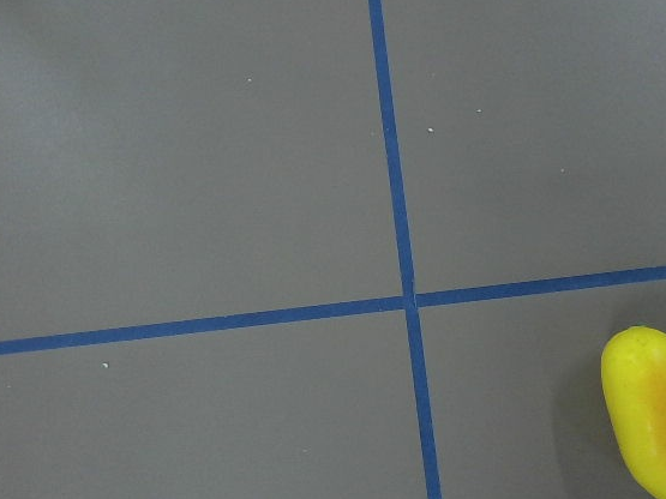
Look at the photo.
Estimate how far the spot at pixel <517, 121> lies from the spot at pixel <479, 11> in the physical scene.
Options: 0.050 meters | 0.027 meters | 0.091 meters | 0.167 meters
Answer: 0.091 meters
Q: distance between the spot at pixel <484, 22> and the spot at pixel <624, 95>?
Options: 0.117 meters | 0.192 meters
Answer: 0.117 meters
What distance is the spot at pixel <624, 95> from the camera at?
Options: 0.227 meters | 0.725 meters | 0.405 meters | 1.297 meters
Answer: 0.405 meters
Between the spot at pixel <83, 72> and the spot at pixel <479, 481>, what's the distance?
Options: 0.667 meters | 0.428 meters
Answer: 0.428 meters
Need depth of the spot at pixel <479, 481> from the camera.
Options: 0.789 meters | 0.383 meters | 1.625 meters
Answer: 0.383 meters
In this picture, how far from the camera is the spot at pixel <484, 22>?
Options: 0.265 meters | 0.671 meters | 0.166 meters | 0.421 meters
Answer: 0.421 meters
